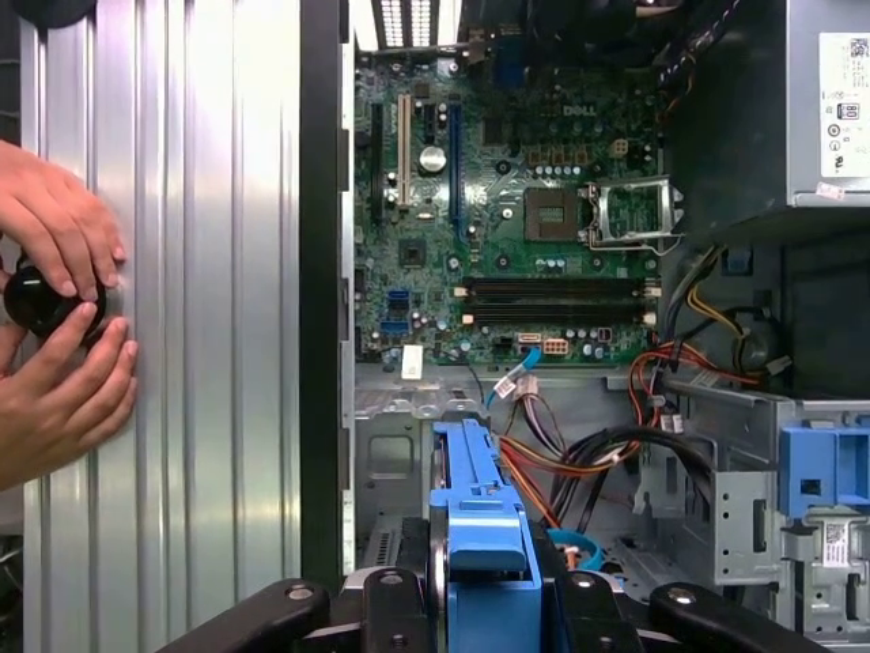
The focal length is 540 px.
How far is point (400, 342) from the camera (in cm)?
42.3
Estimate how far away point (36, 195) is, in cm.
38.7
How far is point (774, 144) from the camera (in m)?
0.297
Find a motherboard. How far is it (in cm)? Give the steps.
Position in the image: (481, 162)
Endpoints: (506, 361), (509, 76)
Apparent span = √((509 - 506)² + (361 - 76)²) = 285 px
Actual span ≈ 22.6 cm
Distance = focal length × actual span / apparent span = 540 × 22.6 / 285 = 42.8 cm
